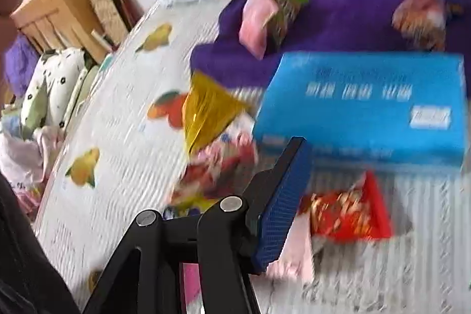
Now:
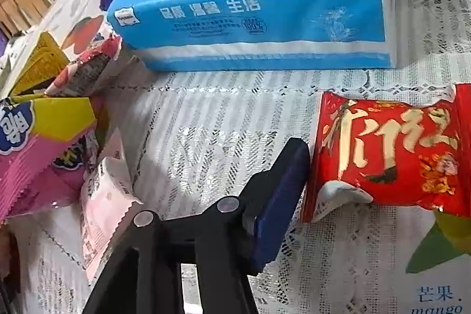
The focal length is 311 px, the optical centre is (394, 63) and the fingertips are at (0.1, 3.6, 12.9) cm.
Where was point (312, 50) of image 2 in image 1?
[414, 168]
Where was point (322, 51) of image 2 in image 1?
[420, 168]
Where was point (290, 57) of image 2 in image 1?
[396, 169]
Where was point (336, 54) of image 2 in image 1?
[427, 169]
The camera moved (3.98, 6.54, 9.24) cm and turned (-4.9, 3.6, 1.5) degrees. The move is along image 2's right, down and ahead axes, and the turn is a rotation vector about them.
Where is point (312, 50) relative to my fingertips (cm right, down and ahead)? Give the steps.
Same point in image 1: (414, 168)
Lens distortion: too large to triangulate
Depth ~ 13.4 cm
Right of the camera = (x - centre x) * depth / focal length = (312 - 394) * 13.4 / 311 = -3.5 cm
Down from the camera = (y - centre y) * depth / focal length = (50 - 63) * 13.4 / 311 = -0.6 cm
From the fingertips = (right, down, depth) - fingertips = (-3.5, -0.6, 13.4) - (0.1, 3.6, 12.9) = (-3.6, -4.2, 0.5) cm
Between the fingers? no
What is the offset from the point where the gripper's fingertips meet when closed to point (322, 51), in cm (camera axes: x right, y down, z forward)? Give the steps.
Same point in image 1: (420, 168)
Lens distortion: too large to triangulate
Depth ~ 13.5 cm
Right of the camera = (x - centre x) * depth / focal length = (322 - 394) * 13.5 / 311 = -3.1 cm
Down from the camera = (y - centre y) * depth / focal length = (51 - 63) * 13.5 / 311 = -0.5 cm
From the fingertips = (right, down, depth) - fingertips = (-3.1, -0.5, 13.5) - (0.1, 3.6, 12.9) = (-3.2, -4.1, 0.6) cm
Between the fingers? no
